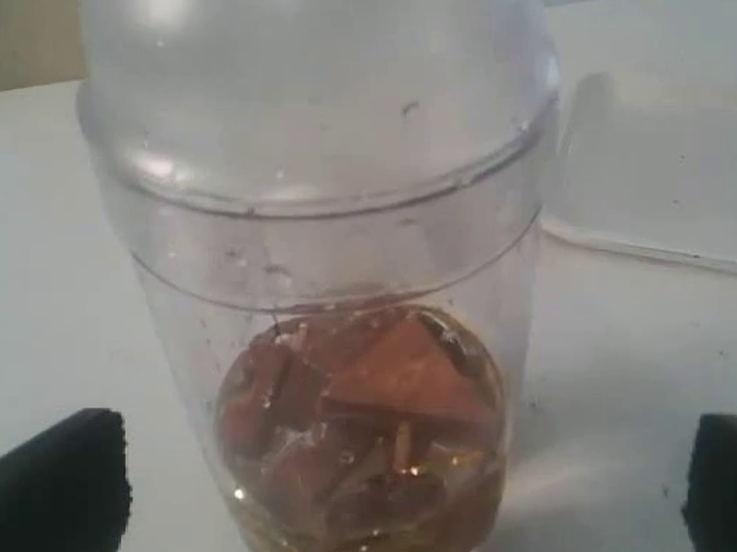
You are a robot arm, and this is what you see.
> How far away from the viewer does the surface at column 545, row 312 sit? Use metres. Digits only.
0.299
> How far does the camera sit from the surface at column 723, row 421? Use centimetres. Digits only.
10.9
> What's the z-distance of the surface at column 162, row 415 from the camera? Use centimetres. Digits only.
27.2
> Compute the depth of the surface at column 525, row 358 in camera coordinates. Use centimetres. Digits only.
28.0
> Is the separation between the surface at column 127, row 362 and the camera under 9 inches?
No
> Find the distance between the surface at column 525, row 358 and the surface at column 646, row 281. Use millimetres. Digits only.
74
